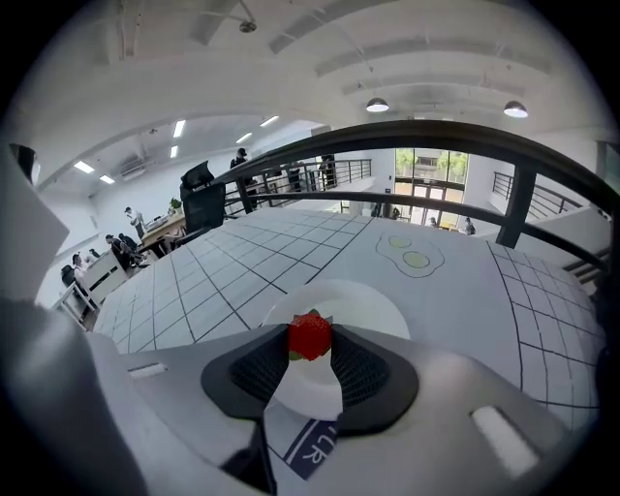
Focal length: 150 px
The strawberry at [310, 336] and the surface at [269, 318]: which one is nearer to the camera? the strawberry at [310, 336]
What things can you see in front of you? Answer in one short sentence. I can see a red strawberry, a white plate, a white cloth with a black grid and egg drawing, a dark railing, office chairs, hanging lamps and some people.
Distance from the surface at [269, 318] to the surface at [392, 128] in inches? 20.2 inches
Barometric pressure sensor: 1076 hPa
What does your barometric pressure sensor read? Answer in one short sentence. My barometric pressure sensor reads 1076 hPa.
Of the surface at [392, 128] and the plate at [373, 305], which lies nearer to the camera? the plate at [373, 305]
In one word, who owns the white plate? Unknown
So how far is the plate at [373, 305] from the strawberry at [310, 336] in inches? 3.7 inches
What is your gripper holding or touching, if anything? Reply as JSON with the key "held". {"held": "red strawberry"}
